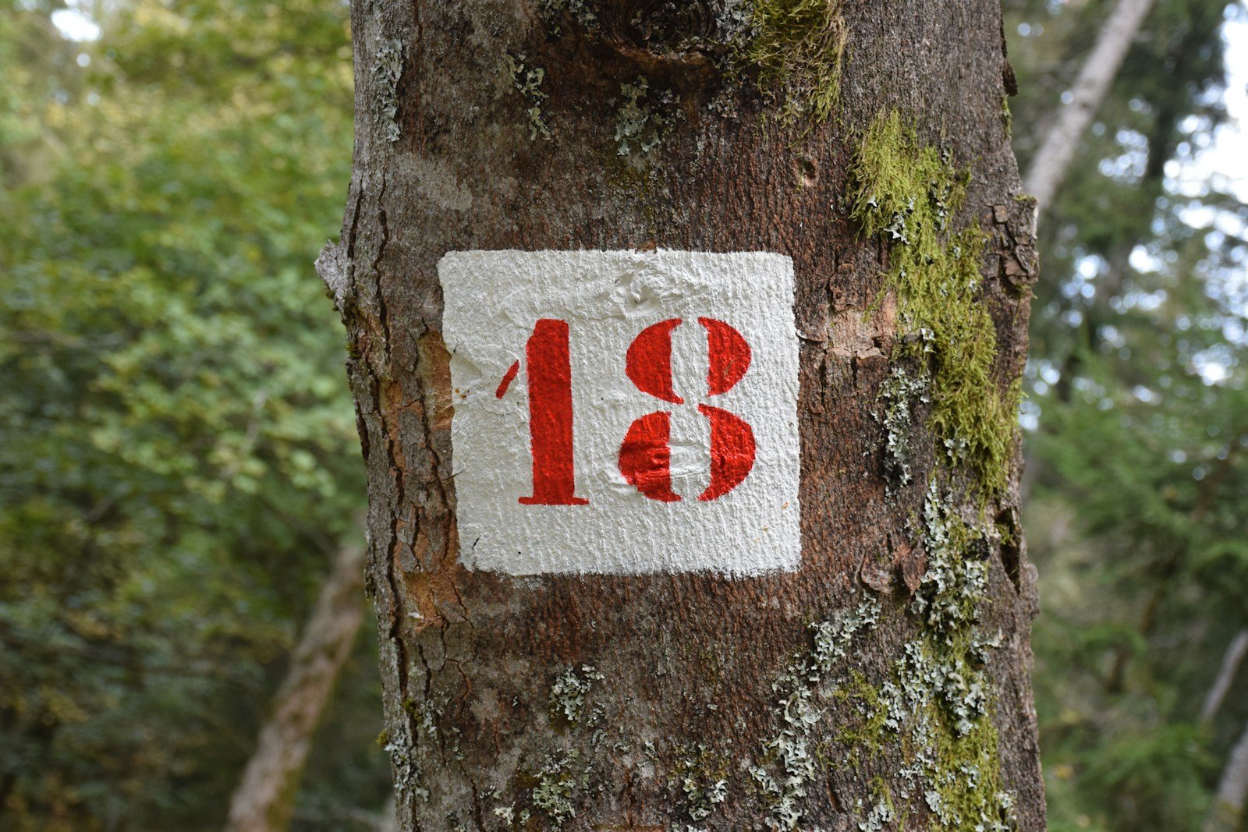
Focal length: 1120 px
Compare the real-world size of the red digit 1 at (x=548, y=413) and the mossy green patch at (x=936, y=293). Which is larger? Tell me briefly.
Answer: The mossy green patch, at its longest.
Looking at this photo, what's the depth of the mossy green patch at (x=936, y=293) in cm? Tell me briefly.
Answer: Somewhere near 47.9 cm.
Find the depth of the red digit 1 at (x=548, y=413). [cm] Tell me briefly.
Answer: 44.6 cm.
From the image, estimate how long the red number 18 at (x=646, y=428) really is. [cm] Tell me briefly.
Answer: I make the red number 18 at (x=646, y=428) about 9.9 cm.
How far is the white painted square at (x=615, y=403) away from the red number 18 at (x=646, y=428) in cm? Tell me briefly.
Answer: Estimated: 1.5 cm.
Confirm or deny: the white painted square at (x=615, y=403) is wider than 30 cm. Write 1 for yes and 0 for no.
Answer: 0
